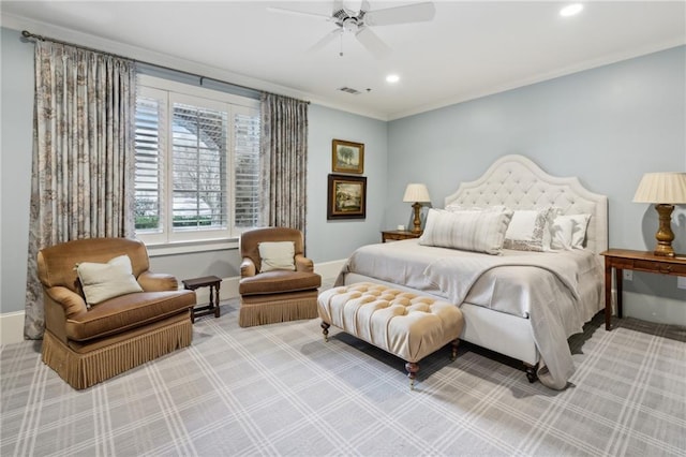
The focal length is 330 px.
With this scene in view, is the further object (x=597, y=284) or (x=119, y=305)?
(x=597, y=284)

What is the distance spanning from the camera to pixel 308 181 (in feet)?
16.2

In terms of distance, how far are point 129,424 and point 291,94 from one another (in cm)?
412

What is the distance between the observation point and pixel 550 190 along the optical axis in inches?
155

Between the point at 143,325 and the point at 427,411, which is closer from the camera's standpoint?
the point at 427,411

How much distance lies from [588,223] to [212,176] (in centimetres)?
439

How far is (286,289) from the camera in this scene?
341 cm

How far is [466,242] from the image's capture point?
131 inches

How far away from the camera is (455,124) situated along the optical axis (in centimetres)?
498

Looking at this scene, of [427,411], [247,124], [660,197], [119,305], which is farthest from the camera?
[247,124]

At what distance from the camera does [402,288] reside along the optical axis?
317 centimetres

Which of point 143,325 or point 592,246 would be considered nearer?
point 143,325

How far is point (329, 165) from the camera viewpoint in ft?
17.1

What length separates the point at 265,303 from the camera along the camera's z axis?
3.35 meters

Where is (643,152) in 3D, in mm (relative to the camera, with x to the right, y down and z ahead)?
(3077, -773, 3355)

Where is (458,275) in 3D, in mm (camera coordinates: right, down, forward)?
(946, 383, 2691)

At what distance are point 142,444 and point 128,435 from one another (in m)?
0.14

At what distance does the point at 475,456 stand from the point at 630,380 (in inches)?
60.0

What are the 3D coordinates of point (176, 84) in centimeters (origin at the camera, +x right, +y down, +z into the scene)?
(-188, -163, 371)

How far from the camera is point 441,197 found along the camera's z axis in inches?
206

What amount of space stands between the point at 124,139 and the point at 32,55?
3.07 feet

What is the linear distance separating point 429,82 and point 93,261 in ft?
13.8

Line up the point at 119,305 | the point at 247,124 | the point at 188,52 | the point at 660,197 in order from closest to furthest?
the point at 119,305
the point at 660,197
the point at 188,52
the point at 247,124
